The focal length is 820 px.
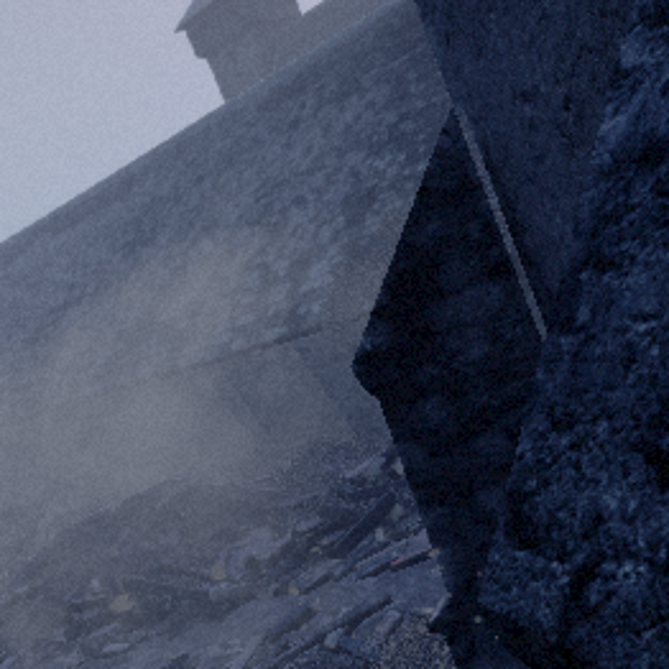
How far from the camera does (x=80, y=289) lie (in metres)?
27.2

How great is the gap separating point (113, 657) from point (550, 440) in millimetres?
12346

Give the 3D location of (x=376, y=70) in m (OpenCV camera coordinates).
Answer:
(1.04, -6.36, 20.06)

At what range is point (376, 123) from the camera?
19093 millimetres

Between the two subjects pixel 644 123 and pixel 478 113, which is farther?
pixel 478 113

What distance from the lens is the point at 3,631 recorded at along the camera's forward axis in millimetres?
14976

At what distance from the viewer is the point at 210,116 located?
84.6 feet

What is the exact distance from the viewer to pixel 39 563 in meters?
17.3

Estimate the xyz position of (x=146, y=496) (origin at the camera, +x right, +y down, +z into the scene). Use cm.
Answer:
(-432, 377, 1885)

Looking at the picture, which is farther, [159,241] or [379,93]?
[159,241]

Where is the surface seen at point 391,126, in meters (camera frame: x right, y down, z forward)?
(1.32, -4.66, 18.62)

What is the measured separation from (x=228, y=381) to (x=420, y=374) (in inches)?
605

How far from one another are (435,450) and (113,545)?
1351 centimetres

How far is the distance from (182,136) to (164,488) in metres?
12.6

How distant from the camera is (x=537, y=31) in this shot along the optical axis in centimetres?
304

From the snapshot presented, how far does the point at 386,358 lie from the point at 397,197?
1278 cm

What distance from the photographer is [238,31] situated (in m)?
37.8

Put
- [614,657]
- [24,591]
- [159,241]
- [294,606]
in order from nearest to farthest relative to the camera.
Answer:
[614,657] < [294,606] < [24,591] < [159,241]

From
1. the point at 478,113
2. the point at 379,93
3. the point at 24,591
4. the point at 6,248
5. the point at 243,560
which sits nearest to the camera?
the point at 478,113

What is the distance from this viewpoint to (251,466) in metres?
18.7

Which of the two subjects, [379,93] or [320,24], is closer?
[379,93]

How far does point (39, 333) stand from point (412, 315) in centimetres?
2541

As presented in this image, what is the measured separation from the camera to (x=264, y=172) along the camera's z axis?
2179 cm
